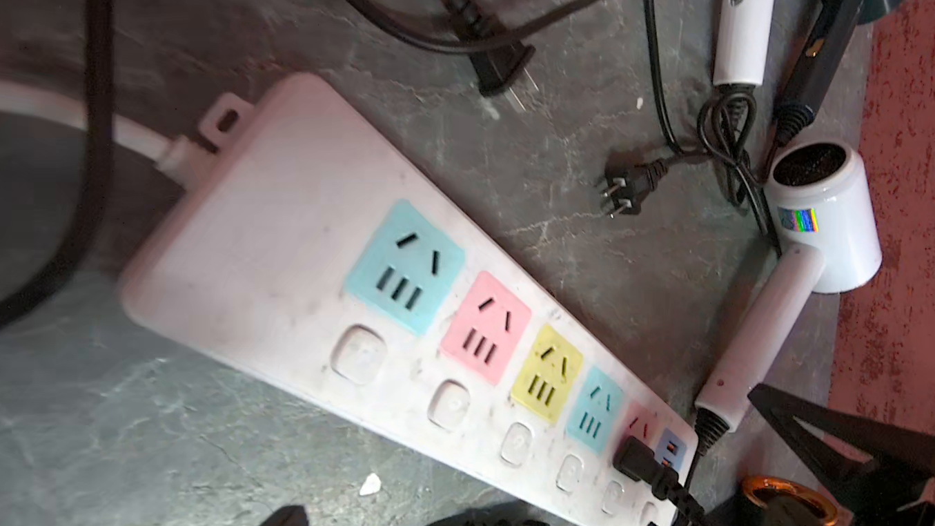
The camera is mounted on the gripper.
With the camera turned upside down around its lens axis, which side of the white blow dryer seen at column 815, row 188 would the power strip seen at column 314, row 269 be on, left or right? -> right
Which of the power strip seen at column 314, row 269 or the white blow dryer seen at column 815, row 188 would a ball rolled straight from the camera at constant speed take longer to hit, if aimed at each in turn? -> the white blow dryer
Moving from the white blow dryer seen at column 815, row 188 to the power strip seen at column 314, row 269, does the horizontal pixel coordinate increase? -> no
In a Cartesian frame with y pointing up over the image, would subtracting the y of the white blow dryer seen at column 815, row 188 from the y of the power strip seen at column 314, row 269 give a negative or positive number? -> negative
